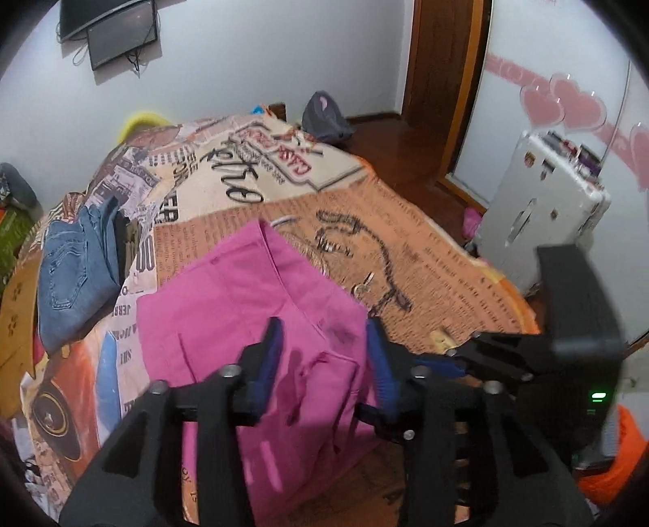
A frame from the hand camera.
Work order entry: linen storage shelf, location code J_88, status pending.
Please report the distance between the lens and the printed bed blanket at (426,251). 34.4cm
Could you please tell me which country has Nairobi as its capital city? Kenya
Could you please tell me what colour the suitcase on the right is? White
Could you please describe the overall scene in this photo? The photo shows a bedroom with clothes lying on a bed covered in a patterned, newspaper-style print. Black gripper jaws reach in from the bottom of the view. A white suitcase stands near white panels decorated with hearts, and there is a doorway in the background.
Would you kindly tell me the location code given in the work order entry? J_88
